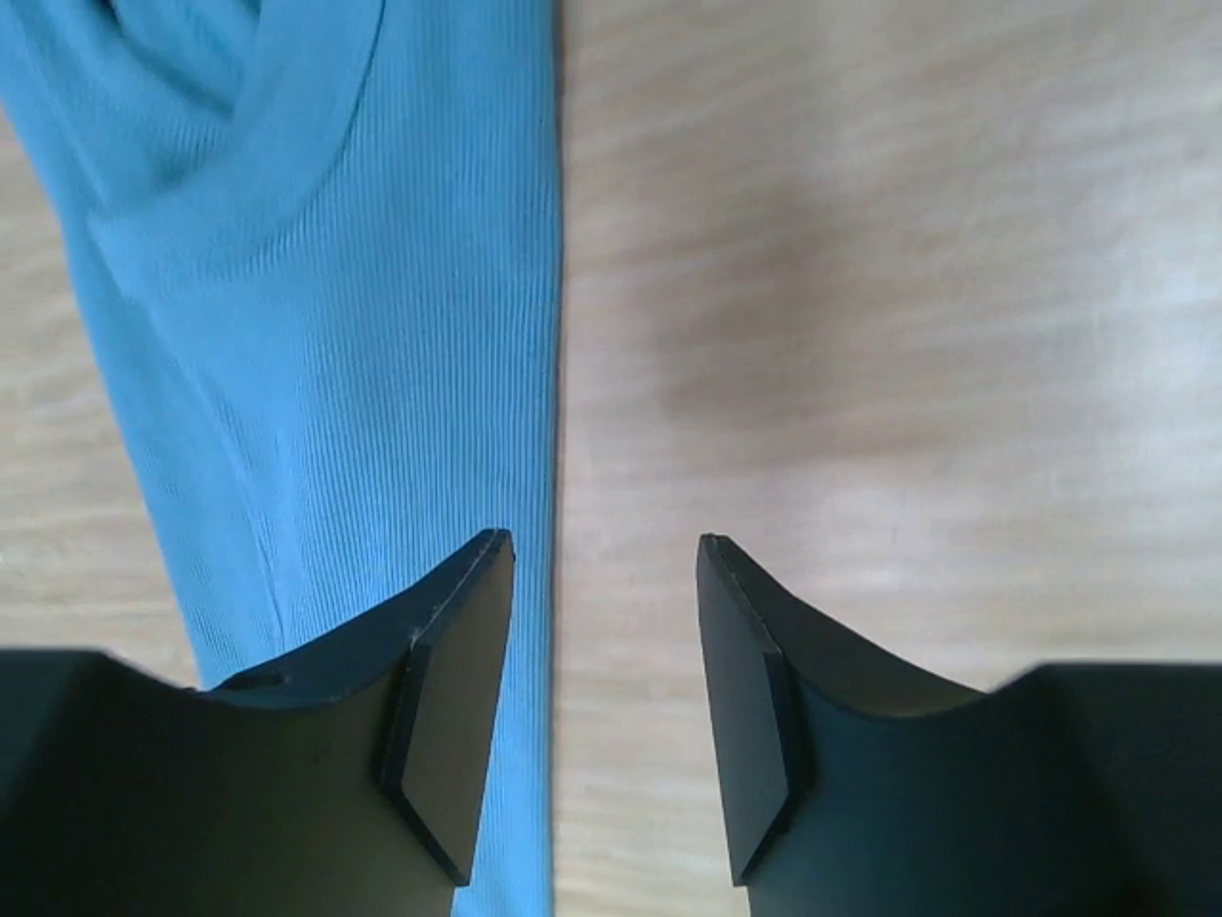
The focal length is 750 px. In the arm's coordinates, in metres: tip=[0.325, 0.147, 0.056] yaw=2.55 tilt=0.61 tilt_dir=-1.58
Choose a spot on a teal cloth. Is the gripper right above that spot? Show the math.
Teal cloth: at (302, 191)
Spot straight below the gripper: (664, 472)
Offset right in the image ≈ -0.086 m
Offset up in the image ≈ 0.065 m
Image right, in the arm's axes = (cos(yaw), sin(yaw)) = (cos(2.55), sin(2.55)) = (-0.830, 0.558)
Image up, in the arm's axes = (-sin(yaw), cos(yaw)) = (-0.558, -0.830)
Move = offset right × image right + offset up × image up = -0.086 × (-0.830, 0.558) + 0.065 × (-0.558, -0.830) = (0.035, -0.102) m
Goal = tip + move = (0.325, 0.147) + (0.035, -0.102) = (0.360, 0.045) m
Distance to move = √(0.035² + (-0.102)²) = 0.108 m
Lined up (within 0.02 m)? 0.108 ≥ 0.02, so no
